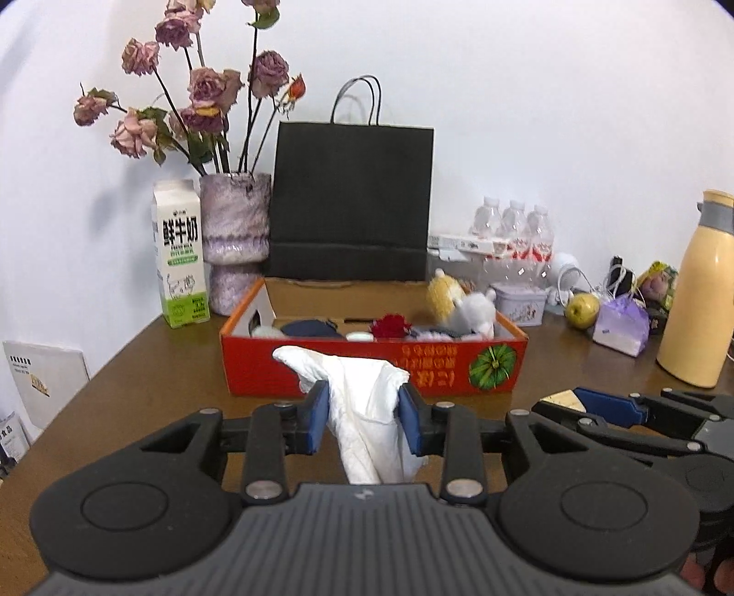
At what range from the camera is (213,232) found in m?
0.495

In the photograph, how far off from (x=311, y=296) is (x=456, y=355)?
276mm

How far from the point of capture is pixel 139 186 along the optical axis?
565 mm

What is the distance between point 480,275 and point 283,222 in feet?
1.155

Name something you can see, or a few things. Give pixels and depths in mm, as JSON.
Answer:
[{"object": "red flower", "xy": [390, 326], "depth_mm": 458}, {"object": "crumpled white tissue", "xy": [367, 413], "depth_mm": 134}]

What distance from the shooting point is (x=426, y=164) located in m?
0.500

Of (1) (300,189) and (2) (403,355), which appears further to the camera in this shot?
(1) (300,189)

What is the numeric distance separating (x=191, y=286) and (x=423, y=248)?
380 millimetres

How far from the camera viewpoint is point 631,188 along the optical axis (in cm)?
65.7

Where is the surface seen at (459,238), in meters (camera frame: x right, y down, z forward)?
(0.157, -0.111, 0.547)

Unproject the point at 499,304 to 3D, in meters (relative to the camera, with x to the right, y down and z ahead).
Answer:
(0.242, -0.002, 0.582)

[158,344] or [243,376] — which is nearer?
[243,376]

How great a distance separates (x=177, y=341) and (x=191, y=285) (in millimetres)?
97

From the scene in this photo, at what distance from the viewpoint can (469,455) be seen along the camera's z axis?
0.073 metres

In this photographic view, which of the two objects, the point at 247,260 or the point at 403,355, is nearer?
the point at 403,355

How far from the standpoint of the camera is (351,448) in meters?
0.124

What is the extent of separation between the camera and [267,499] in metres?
0.056

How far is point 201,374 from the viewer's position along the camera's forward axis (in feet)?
1.224
